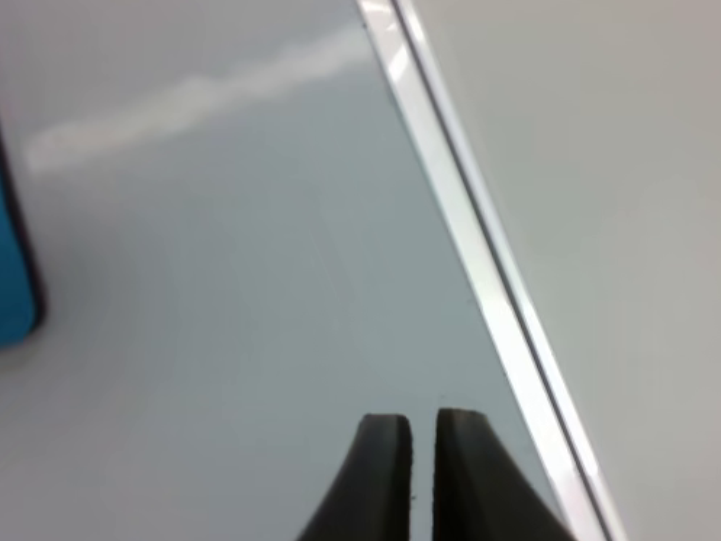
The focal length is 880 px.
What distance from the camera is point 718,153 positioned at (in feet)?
0.976

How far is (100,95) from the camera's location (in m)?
0.281

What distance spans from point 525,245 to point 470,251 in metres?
0.019

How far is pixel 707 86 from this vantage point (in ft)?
0.975

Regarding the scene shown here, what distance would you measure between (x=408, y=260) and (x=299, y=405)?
0.059 metres

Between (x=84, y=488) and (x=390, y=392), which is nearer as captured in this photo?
(x=84, y=488)

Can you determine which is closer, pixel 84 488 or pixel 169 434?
pixel 84 488

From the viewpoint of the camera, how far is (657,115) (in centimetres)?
29.6

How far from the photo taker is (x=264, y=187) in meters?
0.286

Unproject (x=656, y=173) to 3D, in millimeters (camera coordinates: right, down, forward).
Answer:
(100, -33, 296)

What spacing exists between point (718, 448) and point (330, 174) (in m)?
0.199

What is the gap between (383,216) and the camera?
289 mm

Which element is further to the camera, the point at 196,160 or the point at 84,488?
the point at 196,160

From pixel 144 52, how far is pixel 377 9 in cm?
7.5

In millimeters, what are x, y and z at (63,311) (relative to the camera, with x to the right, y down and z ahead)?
(-92, 13, 280)

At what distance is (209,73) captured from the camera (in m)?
0.284

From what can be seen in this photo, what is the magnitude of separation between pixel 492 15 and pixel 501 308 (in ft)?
0.317

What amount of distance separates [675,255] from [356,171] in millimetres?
112

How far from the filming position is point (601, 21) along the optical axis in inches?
11.56

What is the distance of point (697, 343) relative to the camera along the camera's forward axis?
0.975 ft

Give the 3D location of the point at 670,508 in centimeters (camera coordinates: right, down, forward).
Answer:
(10.5, 8.0, 29.5)
